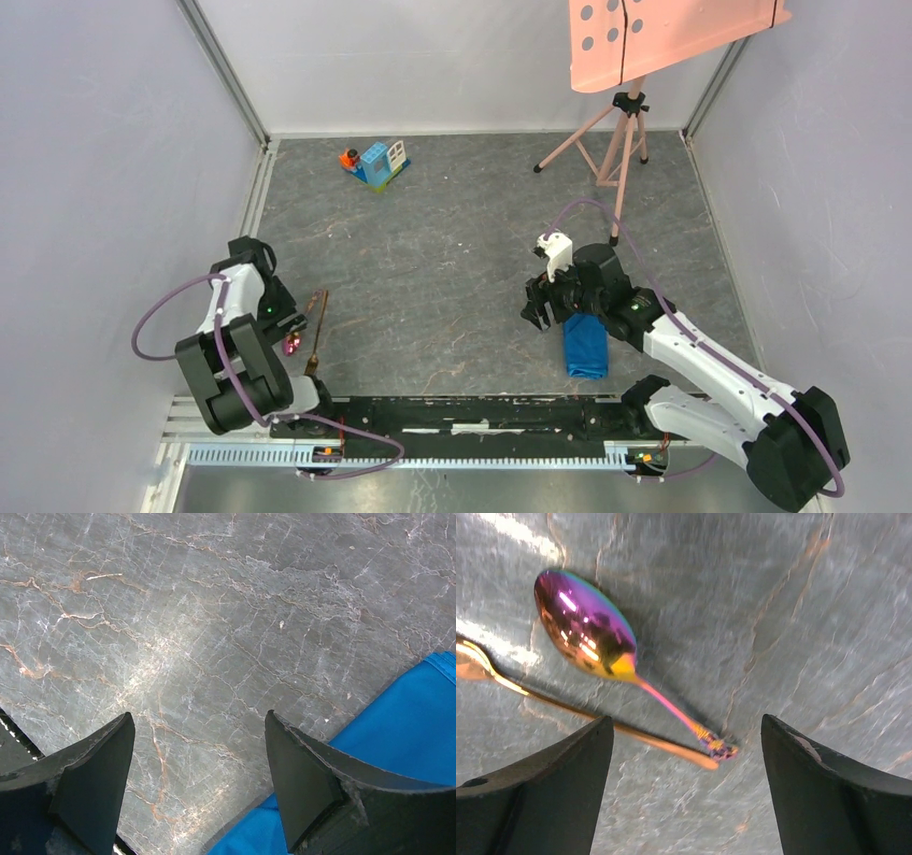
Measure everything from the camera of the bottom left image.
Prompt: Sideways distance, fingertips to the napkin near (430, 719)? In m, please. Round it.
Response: right 0.15 m

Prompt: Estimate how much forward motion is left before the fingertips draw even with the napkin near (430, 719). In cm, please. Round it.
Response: ~3 cm

